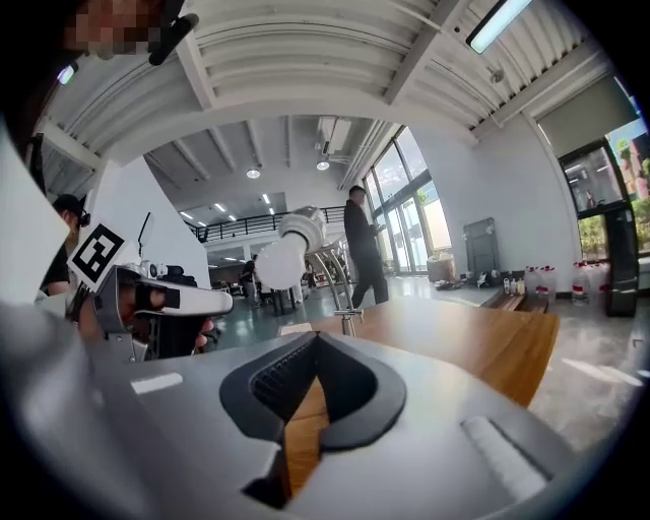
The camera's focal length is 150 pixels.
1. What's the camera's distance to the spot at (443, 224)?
3.26 m
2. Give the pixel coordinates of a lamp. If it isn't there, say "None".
(297, 248)
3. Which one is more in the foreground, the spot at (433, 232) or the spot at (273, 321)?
The spot at (273, 321)
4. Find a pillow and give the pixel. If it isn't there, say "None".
None
